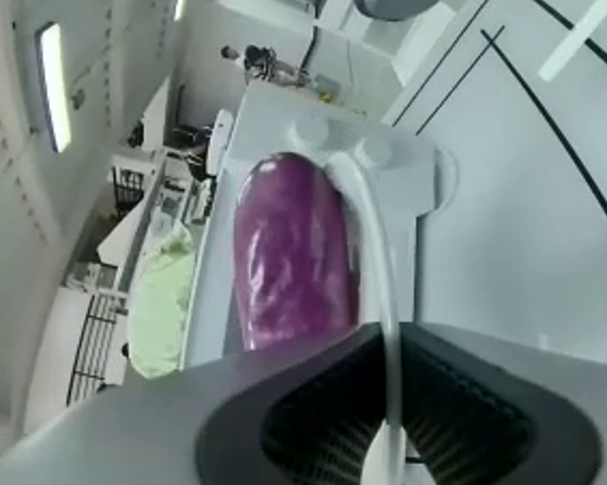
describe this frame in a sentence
A wrist camera view tilted on its side shows a shiny purple aubergine just past the gripper, with a white cable running across and a cluttered room behind.
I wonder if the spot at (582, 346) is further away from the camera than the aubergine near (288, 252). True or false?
True
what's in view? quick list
gripper, aubergine, white cable, pale green cloth-like item, ceiling light
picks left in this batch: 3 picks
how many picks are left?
3 picks
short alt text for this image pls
Gripper close to a purple aubergine
